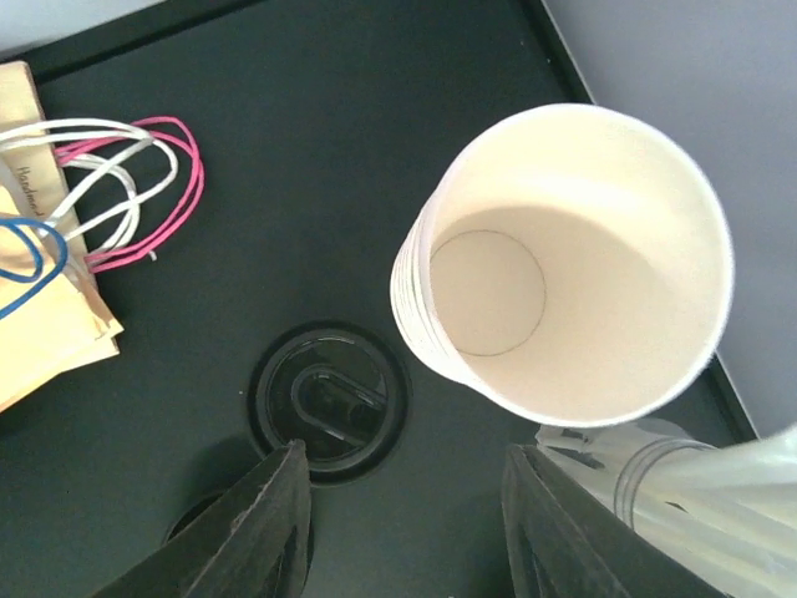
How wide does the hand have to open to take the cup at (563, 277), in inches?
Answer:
About 3.4 in
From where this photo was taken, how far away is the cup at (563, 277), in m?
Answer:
About 0.216 m
